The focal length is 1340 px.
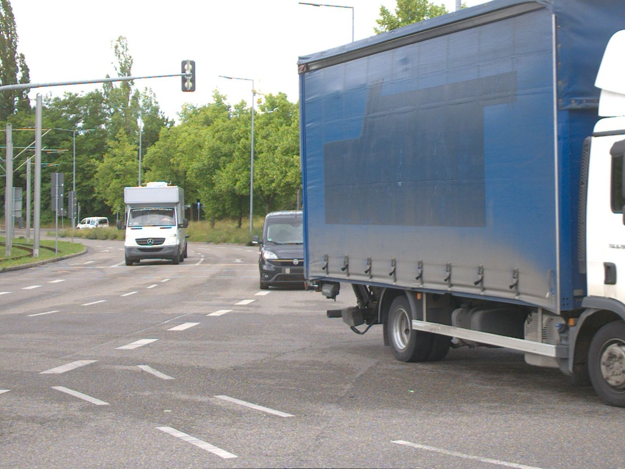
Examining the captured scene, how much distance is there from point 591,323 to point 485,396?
3.84ft

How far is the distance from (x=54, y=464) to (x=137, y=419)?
1938 mm

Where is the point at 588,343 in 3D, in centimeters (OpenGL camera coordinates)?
(241, -94, -1169)

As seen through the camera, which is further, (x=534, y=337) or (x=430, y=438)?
(x=534, y=337)

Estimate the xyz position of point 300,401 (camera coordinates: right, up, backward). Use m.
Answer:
(-0.11, -1.51, -12.15)

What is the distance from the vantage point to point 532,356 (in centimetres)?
1246

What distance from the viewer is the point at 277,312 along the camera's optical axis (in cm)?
2442

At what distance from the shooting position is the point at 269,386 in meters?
13.2

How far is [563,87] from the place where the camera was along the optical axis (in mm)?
12163

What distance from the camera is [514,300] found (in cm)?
1262

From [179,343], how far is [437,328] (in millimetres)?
5127

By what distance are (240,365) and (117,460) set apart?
6350mm

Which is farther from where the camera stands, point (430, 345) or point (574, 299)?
point (430, 345)

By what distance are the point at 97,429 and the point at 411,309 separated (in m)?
5.55

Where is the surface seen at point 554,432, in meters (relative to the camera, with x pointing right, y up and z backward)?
(1.87, -1.51, -10.33)

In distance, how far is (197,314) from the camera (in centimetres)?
2431

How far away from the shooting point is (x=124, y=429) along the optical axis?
1030 centimetres

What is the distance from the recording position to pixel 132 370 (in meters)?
14.8

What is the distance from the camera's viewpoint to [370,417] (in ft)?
36.3

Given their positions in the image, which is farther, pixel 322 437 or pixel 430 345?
pixel 430 345

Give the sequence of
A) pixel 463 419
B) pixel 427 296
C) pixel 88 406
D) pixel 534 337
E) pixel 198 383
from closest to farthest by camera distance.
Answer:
pixel 463 419 < pixel 88 406 < pixel 534 337 < pixel 198 383 < pixel 427 296

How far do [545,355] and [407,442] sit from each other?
2.84 metres

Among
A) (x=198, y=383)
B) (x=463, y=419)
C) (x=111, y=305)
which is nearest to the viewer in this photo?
(x=463, y=419)
